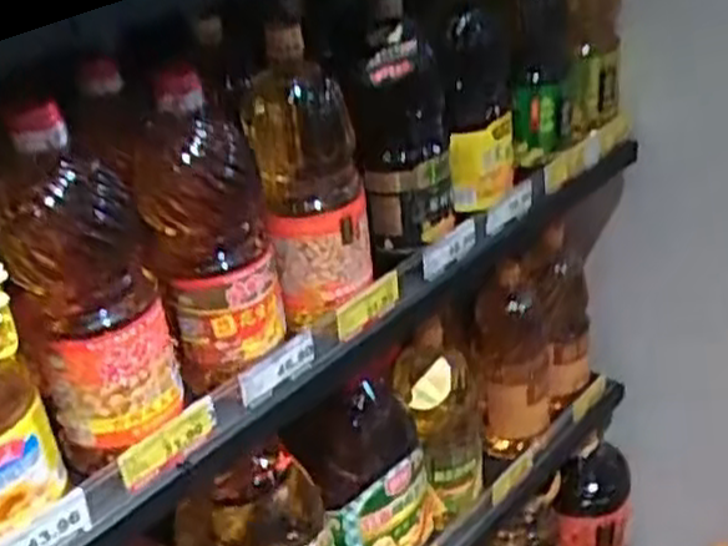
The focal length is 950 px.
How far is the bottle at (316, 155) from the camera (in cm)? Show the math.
Edges: (275, 16), (341, 305)
Real size ~ 27.0 cm
Size in pixels = sqrt((341 - 275)**2 + (305 - 16)**2) = 296 px
Depth = focal length * real size / size in pixels = 950 * 27.0 / 296 = 86.7 cm
